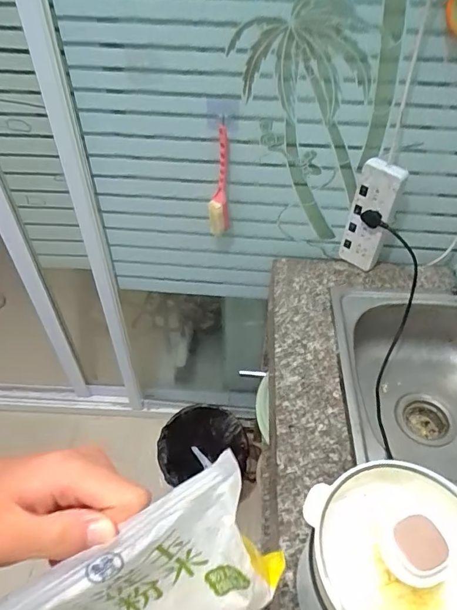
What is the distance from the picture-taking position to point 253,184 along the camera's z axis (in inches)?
34.16

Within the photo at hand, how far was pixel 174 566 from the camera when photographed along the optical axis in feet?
0.837

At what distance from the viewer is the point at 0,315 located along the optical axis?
5.890 ft

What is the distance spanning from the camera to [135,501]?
0.712 feet

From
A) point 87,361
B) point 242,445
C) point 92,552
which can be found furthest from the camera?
point 87,361

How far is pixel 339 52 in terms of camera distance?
73.2 cm

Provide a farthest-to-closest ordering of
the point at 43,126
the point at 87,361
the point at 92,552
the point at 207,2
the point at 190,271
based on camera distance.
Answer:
the point at 87,361
the point at 190,271
the point at 43,126
the point at 207,2
the point at 92,552

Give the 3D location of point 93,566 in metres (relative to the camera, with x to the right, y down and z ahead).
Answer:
(-0.065, 0.126, 0.215)

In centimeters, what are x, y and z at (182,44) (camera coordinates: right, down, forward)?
(-7.2, -40.9, 70.2)

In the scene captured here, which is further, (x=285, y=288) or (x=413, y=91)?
(x=285, y=288)

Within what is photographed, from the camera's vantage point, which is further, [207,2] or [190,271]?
[190,271]

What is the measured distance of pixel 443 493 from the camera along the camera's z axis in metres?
0.472

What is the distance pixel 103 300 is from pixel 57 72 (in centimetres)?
58.4

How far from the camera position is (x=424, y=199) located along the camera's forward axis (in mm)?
873

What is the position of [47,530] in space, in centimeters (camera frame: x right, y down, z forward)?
(-8.6, 10.7, 21.2)

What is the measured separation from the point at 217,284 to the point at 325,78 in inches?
19.27

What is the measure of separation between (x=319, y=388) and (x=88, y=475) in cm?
55.3

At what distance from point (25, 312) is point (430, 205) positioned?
1.538 m

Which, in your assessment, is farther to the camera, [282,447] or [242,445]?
[242,445]

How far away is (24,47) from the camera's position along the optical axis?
70.1 centimetres

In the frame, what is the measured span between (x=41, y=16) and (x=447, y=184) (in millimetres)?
733

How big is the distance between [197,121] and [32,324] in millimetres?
1295

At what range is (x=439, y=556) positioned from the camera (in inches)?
14.98
